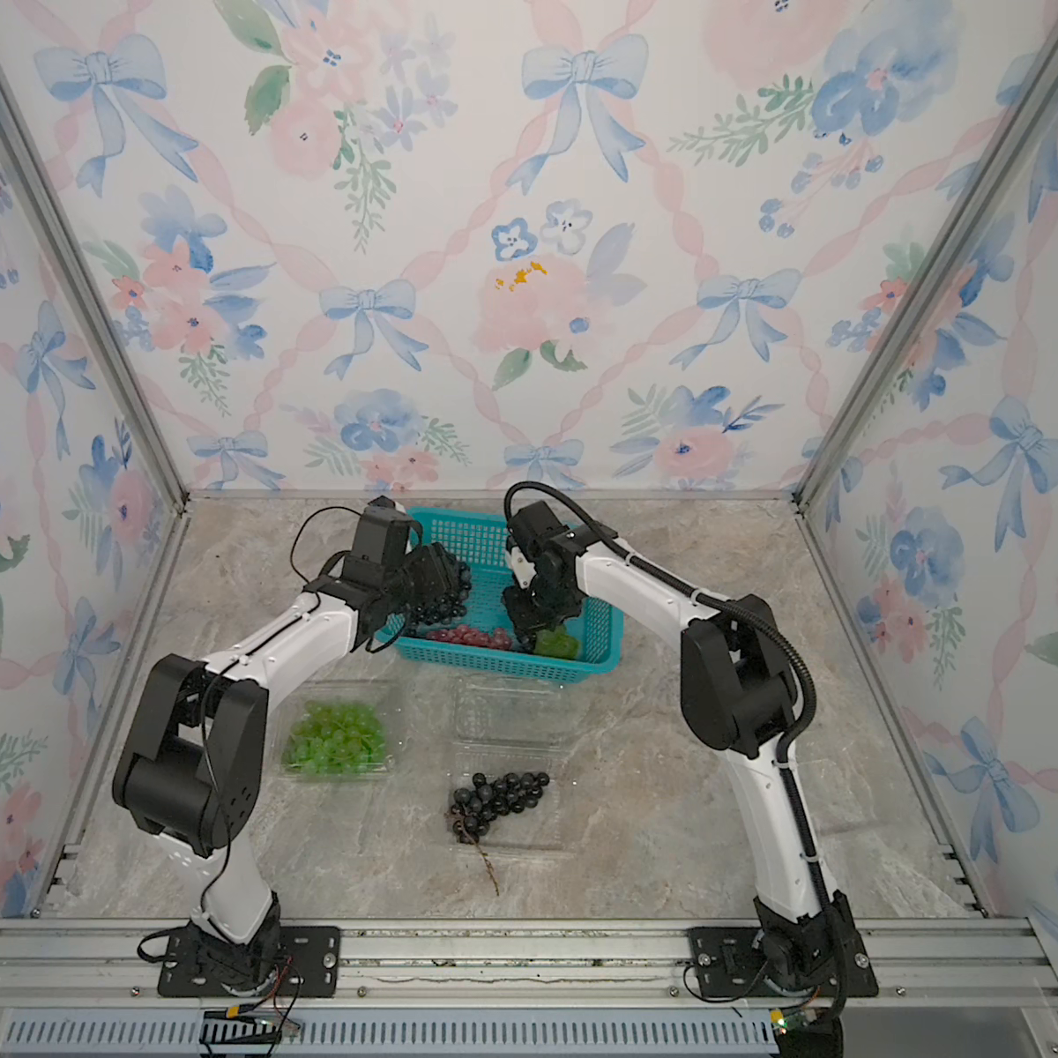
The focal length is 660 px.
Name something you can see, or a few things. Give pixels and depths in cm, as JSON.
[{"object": "clear plastic clamshell container", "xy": [328, 731], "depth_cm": 87.1}, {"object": "green grape bunch", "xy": [329, 738], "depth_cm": 86.2}, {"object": "dark purple grape bunch", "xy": [473, 808], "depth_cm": 83.0}]
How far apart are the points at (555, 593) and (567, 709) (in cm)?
20.4
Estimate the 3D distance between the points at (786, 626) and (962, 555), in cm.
25.4
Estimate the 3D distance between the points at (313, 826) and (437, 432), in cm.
66.9
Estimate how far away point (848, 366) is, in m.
1.06
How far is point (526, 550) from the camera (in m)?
0.87
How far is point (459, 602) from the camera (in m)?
1.06
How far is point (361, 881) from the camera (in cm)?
81.6
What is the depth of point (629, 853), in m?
0.84
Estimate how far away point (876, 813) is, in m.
0.87
